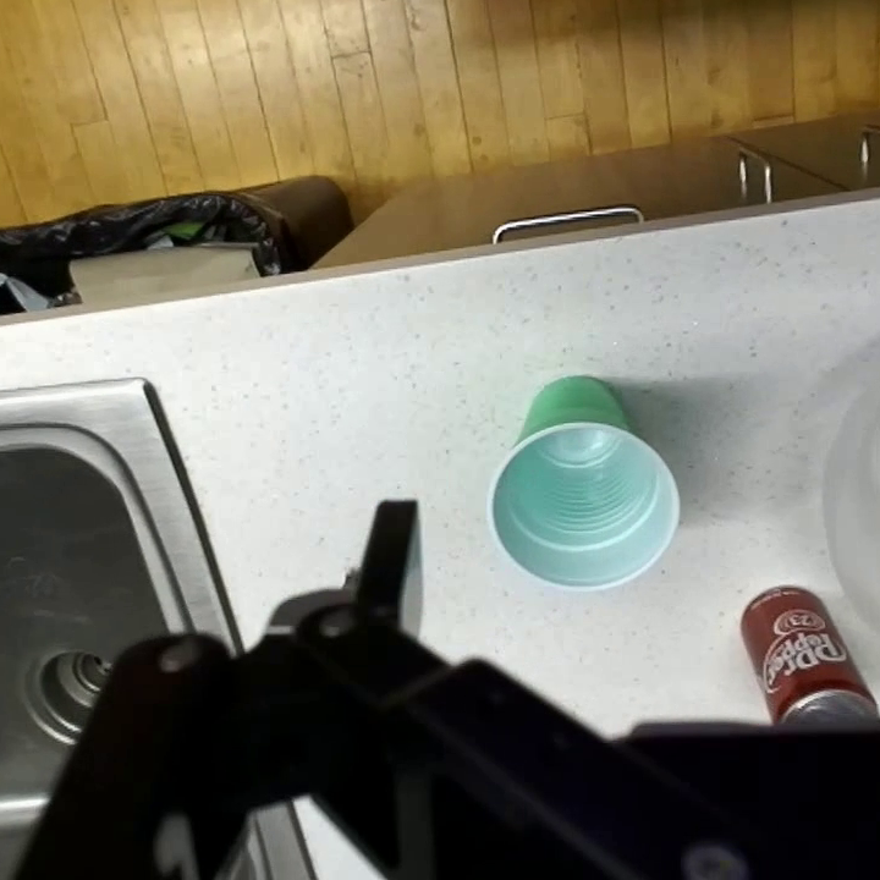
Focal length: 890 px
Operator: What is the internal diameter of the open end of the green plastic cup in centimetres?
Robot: Approximately 8.4 cm.
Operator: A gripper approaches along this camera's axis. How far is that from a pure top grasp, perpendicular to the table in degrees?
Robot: Approximately 24°.
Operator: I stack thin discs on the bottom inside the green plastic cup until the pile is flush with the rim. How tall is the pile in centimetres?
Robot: Approximately 10.4 cm.
